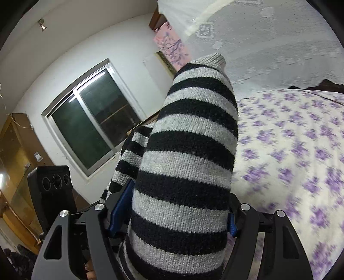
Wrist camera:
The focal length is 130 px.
(1) Compared with the spot at (x=148, y=230), is the spot at (x=113, y=122) closer to the camera? (Y/N)
Solution: N
(2) Compared with the spot at (x=202, y=170), is the spot at (x=67, y=107) closer to the camera? (Y/N)
Solution: N
(3) Compared with the spot at (x=169, y=208), is the spot at (x=116, y=43) closer to the camera? (Y/N)
Solution: N
(4) What's the length of the vector from the spot at (x=169, y=208) to the spot at (x=148, y=230) (mm)?
Solution: 18 millimeters
(5) Distance of the spot at (x=196, y=59) from the lens (mm)?
Solution: 888 millimeters
(6) Between the spot at (x=113, y=122) and the spot at (x=116, y=43), how far is it (mm)?
Solution: 1120 millimeters
(7) If I drew a straight line from the spot at (x=67, y=107) to the spot at (x=202, y=170), how long would it be (mm)?
Solution: 2017 millimeters
